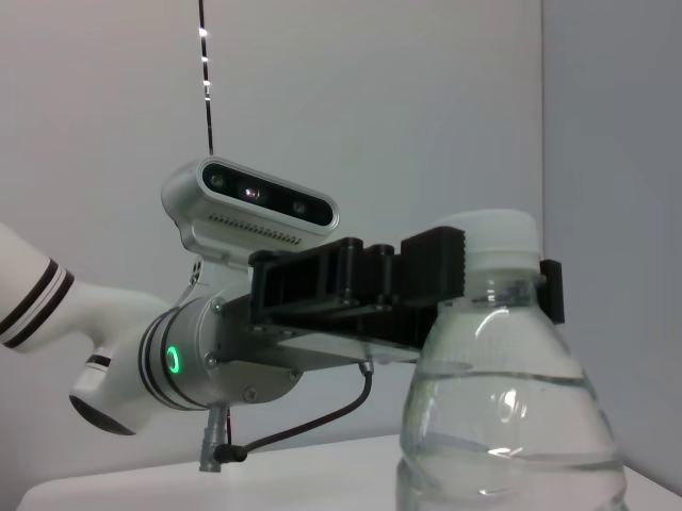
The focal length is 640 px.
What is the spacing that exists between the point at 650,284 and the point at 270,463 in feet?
1.435

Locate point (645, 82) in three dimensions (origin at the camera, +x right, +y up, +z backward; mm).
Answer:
(282, 166, -619)

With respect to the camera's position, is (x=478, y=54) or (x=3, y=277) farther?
(x=478, y=54)

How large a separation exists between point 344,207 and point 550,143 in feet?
0.872

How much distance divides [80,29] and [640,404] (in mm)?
682

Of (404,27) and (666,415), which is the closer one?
(666,415)

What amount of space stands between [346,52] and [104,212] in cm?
31.7

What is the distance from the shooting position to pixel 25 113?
655 mm

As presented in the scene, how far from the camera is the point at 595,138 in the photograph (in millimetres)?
702

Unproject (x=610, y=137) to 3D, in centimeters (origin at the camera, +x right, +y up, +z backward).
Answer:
(27.2, 12.4, -67.7)

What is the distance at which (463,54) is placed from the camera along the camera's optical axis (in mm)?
766

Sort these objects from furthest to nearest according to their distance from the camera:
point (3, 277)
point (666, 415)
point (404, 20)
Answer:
point (404, 20) → point (666, 415) → point (3, 277)

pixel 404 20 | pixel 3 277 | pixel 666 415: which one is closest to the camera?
pixel 3 277

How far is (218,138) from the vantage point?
706 millimetres

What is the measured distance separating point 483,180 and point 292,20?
11.41 inches

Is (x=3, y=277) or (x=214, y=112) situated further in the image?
(x=214, y=112)

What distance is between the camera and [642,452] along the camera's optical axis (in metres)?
0.659

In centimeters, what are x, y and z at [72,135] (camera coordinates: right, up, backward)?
(-28.2, 12.5, -66.8)

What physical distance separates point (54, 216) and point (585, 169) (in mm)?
571

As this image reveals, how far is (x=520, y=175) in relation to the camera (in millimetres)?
799

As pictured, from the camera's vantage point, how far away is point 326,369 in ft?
2.515

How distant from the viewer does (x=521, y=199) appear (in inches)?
31.57

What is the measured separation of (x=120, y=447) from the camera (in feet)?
2.320
